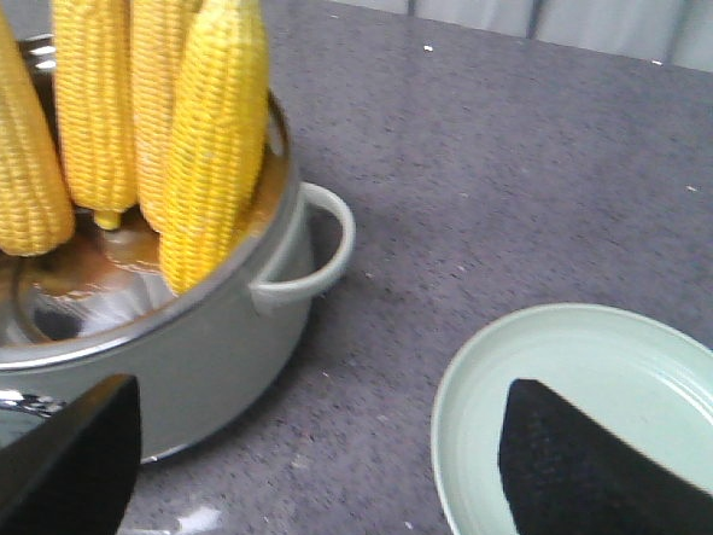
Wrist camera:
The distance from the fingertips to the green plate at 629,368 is 31.2 cm.
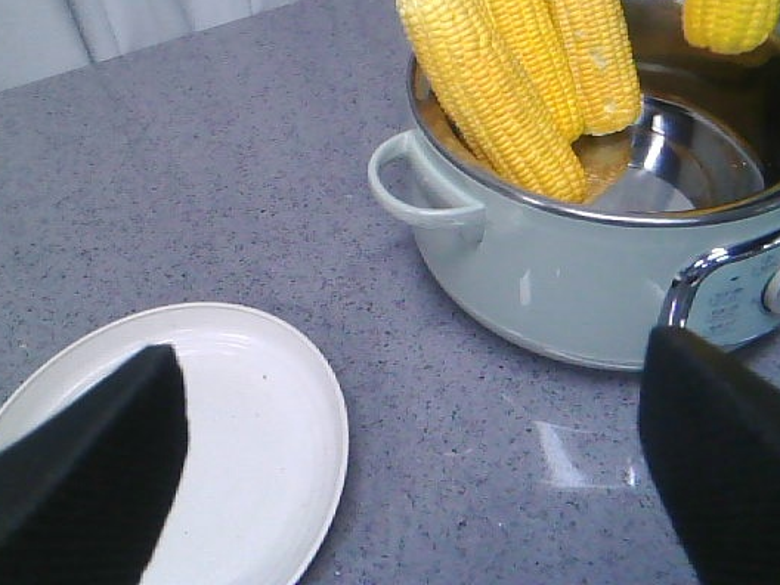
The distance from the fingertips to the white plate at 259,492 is 29.4 cm.
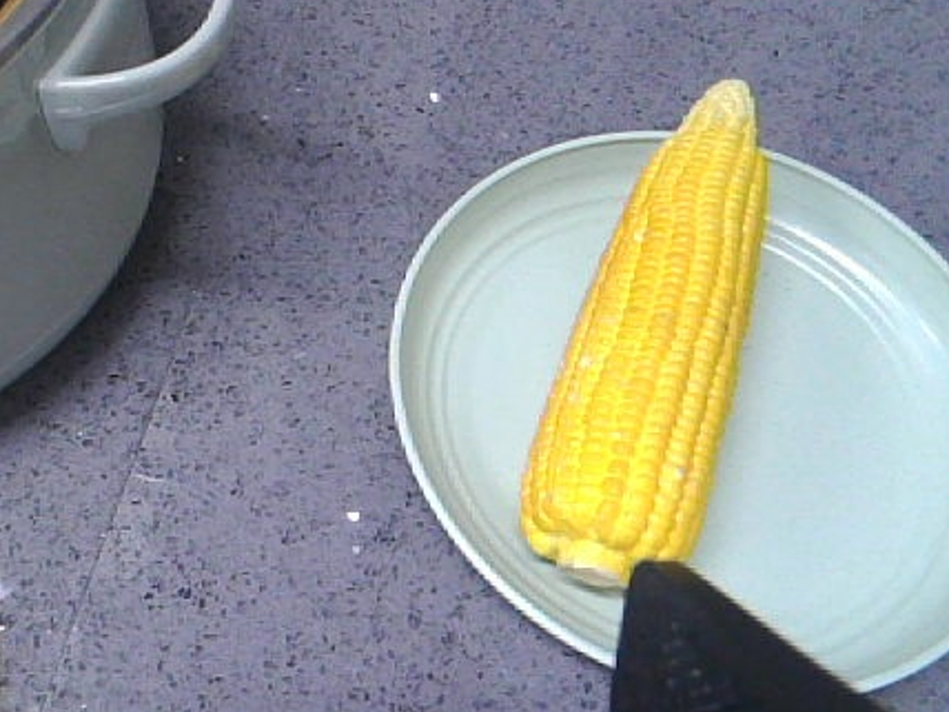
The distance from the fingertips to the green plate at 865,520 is 28.0 cm.
